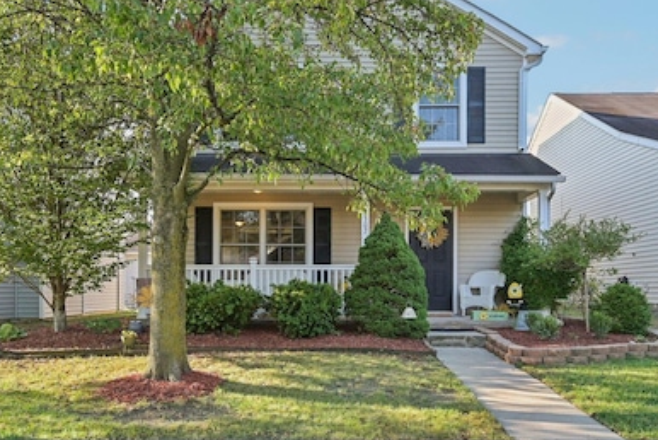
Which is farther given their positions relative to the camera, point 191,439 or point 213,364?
point 213,364

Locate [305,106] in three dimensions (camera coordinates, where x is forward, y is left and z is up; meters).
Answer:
(6.46, 0.21, 1.06)

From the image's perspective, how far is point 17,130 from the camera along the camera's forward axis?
10.2 m

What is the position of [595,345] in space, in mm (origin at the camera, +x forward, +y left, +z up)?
(9857, -3803, -1788)

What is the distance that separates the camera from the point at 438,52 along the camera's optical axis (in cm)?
893

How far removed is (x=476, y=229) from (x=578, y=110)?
747cm

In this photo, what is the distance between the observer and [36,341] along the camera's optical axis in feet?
36.6

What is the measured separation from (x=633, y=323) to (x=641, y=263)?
6.69 m

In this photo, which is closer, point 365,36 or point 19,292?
point 365,36

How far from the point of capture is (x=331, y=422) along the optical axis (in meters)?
6.60

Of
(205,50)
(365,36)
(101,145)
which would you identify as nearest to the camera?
(205,50)

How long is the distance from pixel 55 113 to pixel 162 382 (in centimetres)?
387

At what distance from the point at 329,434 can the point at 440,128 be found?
947cm

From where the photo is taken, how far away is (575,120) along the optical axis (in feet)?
66.1

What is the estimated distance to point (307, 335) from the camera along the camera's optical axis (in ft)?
36.7

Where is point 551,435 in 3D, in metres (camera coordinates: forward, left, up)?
(6.17, -1.99, -1.93)

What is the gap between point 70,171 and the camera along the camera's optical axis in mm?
10921

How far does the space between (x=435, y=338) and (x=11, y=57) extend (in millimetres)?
7530

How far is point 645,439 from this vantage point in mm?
6025

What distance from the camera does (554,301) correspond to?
12.2m

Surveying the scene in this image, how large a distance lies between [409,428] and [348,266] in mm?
6405

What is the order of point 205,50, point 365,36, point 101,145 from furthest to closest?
point 101,145, point 365,36, point 205,50

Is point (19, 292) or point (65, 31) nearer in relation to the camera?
point (65, 31)
